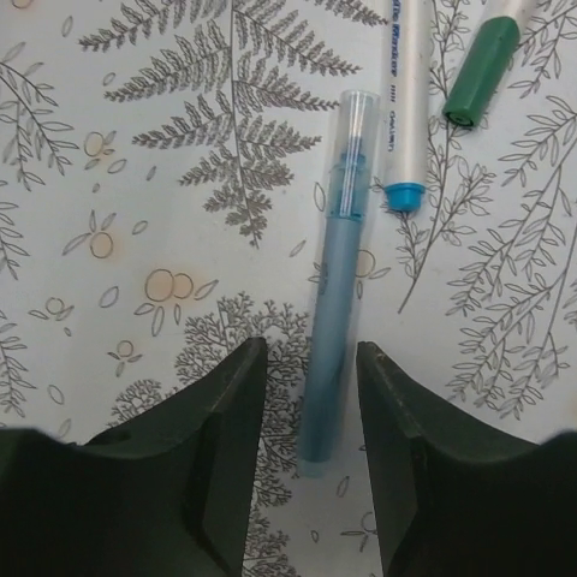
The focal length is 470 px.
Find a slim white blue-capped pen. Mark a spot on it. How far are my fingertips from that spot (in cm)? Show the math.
Where the fingertips would meet: at (310, 350), depth ≈ 14.9 cm
Slim white blue-capped pen: at (400, 192), depth ≈ 14.2 cm
Ahead = object depth − fingertip depth = 14.2 − 14.9 = -0.7 cm
Right of the fingertips ≈ 2.7 cm
Down from the fingertips ≈ -4.8 cm
Total distance = √(ahead² + right² + down²) = √((-0.7)² + 2.7² + (-4.8)²) = 5.6 cm
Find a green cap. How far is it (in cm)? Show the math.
Location: (497, 41)
Opposite edges: (464, 62), (501, 79)
Apparent size = √((501 − 464)² + (79 − 62)²) = 41 px
Real size ≈ 1.2 cm
Depth = focal length × real size ÷ apparent size = 470 × 1.2 ÷ 41 = 13.8 cm
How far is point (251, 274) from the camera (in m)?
0.15
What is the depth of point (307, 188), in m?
0.15
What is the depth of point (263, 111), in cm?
15.3
